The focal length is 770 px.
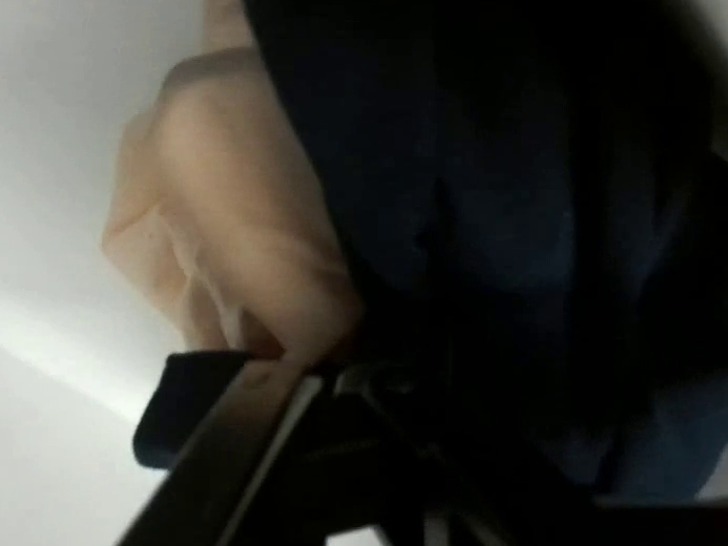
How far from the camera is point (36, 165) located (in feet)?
1.007

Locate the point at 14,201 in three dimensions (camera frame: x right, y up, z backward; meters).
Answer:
(-0.131, 0.028, -0.317)

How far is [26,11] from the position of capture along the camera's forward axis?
27.2 centimetres

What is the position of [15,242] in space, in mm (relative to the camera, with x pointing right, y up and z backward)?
(-135, 13, -328)

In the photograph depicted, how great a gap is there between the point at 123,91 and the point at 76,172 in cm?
4.0

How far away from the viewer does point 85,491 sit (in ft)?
1.162

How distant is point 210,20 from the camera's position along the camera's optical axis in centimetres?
26.5

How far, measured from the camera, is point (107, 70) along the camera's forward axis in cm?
28.3

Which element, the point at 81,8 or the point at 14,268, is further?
the point at 14,268

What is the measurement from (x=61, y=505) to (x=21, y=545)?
0.021 meters

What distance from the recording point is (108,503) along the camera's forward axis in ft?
1.172

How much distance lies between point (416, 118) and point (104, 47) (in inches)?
7.16

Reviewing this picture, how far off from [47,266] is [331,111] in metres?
0.232

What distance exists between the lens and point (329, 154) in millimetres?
139

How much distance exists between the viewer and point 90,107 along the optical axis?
0.291 meters

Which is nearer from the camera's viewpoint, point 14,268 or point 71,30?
point 71,30

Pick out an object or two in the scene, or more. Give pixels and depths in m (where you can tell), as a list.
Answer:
- navy cloth (479, 134): 0.132 m
- tan cloth (237, 176)

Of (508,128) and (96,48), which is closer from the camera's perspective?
(508,128)
